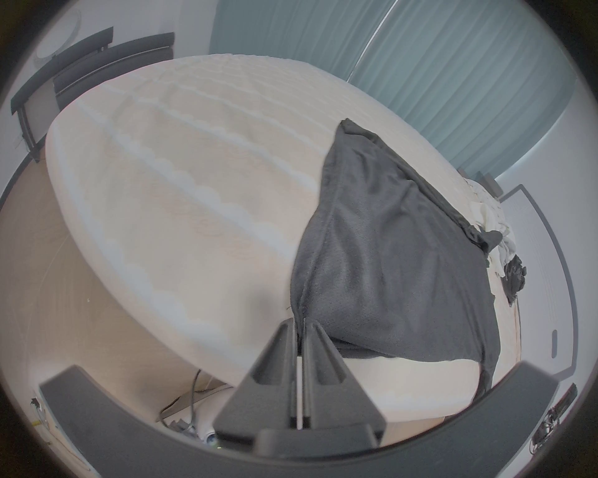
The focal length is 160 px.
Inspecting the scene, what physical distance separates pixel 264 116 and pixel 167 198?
17.6 centimetres

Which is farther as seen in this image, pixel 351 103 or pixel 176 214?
pixel 351 103

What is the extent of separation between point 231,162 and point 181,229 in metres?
0.077

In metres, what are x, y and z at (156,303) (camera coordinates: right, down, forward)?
(-0.084, 0.038, 0.072)

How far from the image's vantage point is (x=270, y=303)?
0.309ft

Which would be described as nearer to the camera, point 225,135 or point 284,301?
point 284,301

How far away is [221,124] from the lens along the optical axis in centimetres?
15.6

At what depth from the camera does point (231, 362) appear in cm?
7.4

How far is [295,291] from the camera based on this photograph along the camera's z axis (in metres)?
0.101

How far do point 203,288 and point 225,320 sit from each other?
0.023 meters

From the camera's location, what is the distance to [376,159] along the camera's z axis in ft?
0.708

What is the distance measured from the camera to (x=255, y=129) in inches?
6.66

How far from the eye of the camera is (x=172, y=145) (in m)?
0.120

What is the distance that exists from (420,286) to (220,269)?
0.643 ft

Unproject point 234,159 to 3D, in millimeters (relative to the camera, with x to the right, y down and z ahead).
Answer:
(-60, -74, 137)

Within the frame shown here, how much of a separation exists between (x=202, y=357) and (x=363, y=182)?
21.1 cm

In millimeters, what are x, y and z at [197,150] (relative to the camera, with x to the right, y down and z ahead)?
(-97, -85, 128)

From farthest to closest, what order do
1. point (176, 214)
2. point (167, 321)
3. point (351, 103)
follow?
1. point (351, 103)
2. point (176, 214)
3. point (167, 321)

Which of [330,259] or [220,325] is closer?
[220,325]

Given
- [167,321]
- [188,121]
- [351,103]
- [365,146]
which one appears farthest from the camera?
[351,103]

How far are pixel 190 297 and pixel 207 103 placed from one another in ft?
0.834

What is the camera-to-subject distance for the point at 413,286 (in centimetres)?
14.5

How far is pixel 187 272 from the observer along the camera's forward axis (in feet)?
0.279
